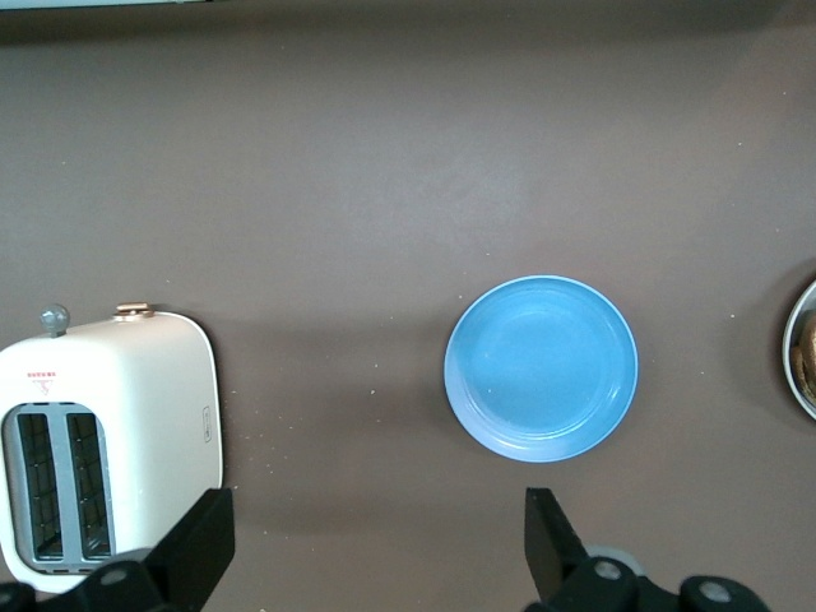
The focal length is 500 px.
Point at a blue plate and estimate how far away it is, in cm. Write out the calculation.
Pixel: (542, 353)
Endpoints: (445, 368), (636, 368)
Span in the image = 636 - 445 = 191 px
True span ≈ 19.6 cm
Distance from the camera = focal length · true span / span in the image = 500 · 19.6 / 191 = 51.3 cm
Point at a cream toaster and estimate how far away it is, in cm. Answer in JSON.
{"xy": [111, 426], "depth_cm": 39.5}
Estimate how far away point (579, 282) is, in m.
0.495
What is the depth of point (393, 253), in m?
0.528
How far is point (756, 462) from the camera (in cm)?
53.2
